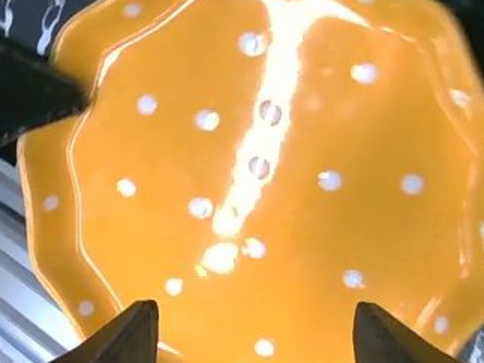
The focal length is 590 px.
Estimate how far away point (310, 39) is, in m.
0.212
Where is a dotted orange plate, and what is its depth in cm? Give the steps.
Pixel: (289, 155)
Opposite edges: (72, 320), (463, 40)
Apparent span = √((463 - 72)² + (320 - 40)²) = 481 px
Actual span ≈ 18.6 cm
Distance = focal length · actual span / apparent span = 590 · 18.6 / 481 = 22.8 cm
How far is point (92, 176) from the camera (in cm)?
24.8
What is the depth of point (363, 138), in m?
0.217
